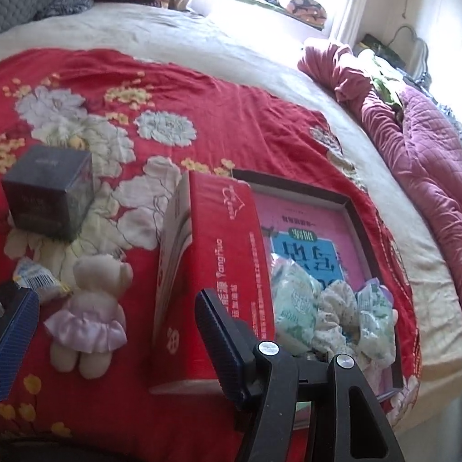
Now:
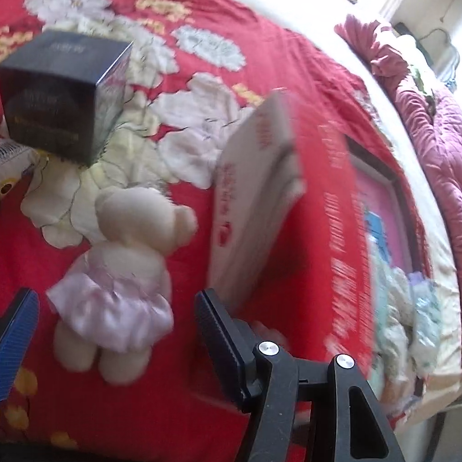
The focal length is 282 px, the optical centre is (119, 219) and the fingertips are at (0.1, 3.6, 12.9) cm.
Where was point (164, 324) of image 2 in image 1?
[119, 337]
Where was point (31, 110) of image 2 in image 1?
[28, 208]
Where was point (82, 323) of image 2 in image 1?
[64, 337]
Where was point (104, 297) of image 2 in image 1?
[77, 322]
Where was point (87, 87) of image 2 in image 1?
[60, 193]
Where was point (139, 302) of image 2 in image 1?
[99, 323]
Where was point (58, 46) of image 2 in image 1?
[40, 161]
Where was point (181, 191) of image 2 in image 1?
[134, 253]
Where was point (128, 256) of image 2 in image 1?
[91, 297]
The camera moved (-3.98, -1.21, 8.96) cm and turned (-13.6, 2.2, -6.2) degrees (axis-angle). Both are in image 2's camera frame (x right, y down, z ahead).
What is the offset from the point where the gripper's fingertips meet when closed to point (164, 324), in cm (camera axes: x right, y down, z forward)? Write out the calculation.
Match in image 1: (119, 337)
Lens distortion: small
Corrected for the turn = (119, 337) rotated by (13.6, -2.2, 6.2) degrees = (100, 263)
Parallax in x = 100 - 164 = -64 px
Pixels from centre = 100 - 119 = -19 px
Depth = (focal length · move right - pixels from centre · move ahead) / parallax = (282 · (-3.98) - (-19) · 8.96) / (-64) = (-1122.36 - (-170.24)) / (-64) = -952.12 / (-64) = 14.9 cm
Right of the camera ≈ 2.5 cm
Down from the camera ≈ 5.9 cm
Offset = (right, down, depth) - fingertips = (2.5, 5.9, 14.9) - (0.1, 3.6, 12.9) = (2.4, 2.3, 2.0) cm
Between the fingers? no
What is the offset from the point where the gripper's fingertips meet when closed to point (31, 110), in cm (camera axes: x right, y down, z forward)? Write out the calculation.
Match in image 1: (28, 208)
Lens distortion: too large to triangulate
Depth ≈ 17.6 cm
Right of the camera ≈ -6.0 cm
Down from the camera ≈ -7.4 cm
Offset = (right, down, depth) - fingertips = (-6.0, -7.4, 17.6) - (0.1, 3.6, 12.9) = (-6.1, -11.0, 4.7) cm
Between the fingers? no
